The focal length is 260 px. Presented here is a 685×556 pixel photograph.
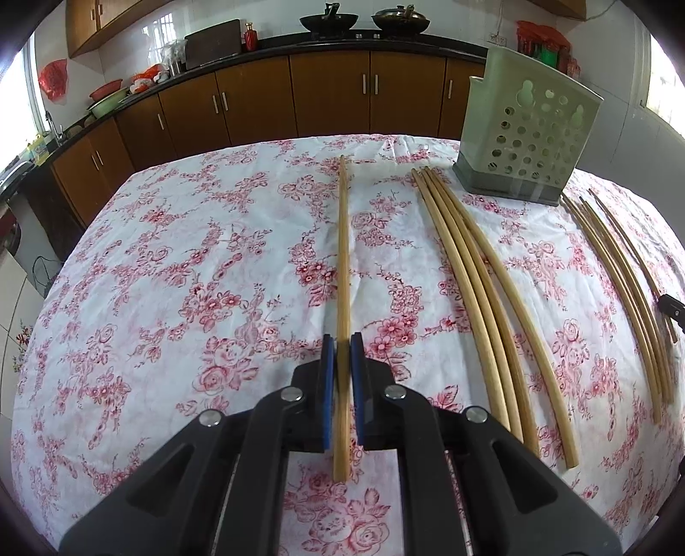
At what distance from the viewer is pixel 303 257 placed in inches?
6.65

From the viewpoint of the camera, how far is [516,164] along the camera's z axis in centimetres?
18.6

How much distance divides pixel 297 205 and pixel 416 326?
135 millimetres

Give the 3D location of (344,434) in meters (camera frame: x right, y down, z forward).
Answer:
(0.002, 0.067, 0.099)

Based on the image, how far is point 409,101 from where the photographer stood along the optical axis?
1067 mm

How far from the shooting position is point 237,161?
0.272m

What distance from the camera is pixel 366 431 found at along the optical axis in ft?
0.220

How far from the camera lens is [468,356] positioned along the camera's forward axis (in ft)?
0.401

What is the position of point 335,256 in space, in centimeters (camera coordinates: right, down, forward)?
(-0.3, -1.5, 16.9)

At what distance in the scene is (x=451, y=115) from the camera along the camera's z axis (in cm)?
110.2

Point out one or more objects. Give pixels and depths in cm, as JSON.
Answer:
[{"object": "single chopstick", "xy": [343, 265], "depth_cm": 15.9}, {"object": "floral cloth", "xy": [171, 278], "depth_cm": 16.2}, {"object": "perforated green holder", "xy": [527, 133], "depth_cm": 15.8}]

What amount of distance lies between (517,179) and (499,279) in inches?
4.89

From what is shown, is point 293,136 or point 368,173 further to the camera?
point 293,136

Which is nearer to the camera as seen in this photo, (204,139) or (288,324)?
(288,324)

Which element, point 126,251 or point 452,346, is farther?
point 126,251

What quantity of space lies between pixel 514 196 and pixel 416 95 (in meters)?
1.188

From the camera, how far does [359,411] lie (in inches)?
3.00

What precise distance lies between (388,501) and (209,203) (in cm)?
25.9
